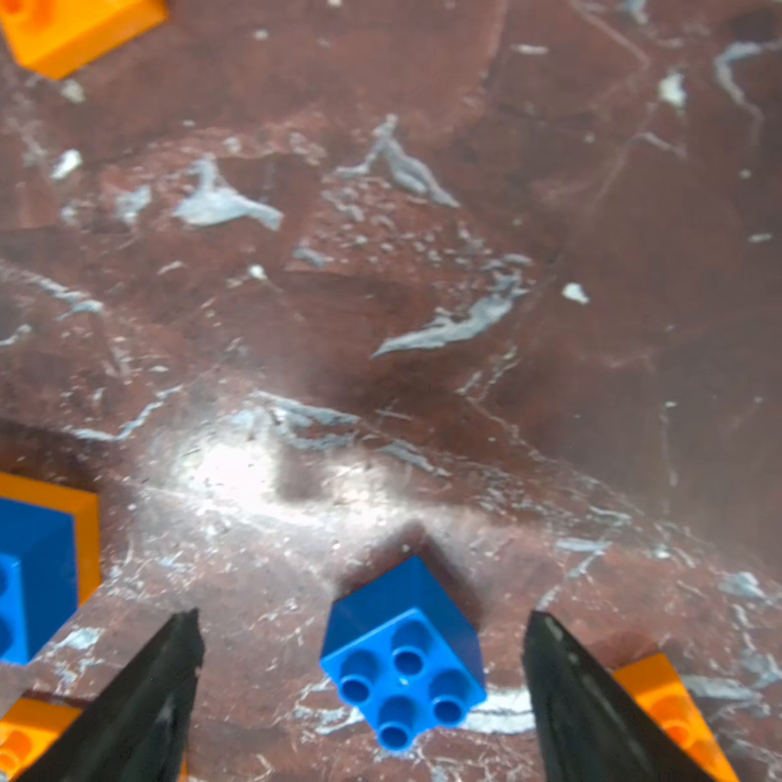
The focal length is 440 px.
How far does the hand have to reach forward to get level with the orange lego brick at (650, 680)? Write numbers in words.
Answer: one centimetre
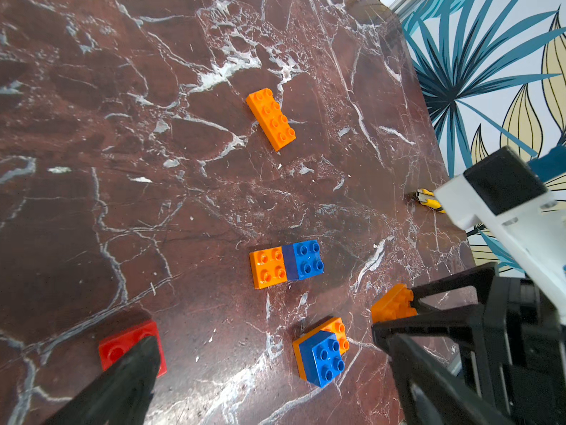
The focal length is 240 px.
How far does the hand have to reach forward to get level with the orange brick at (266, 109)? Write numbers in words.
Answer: twenty-two centimetres
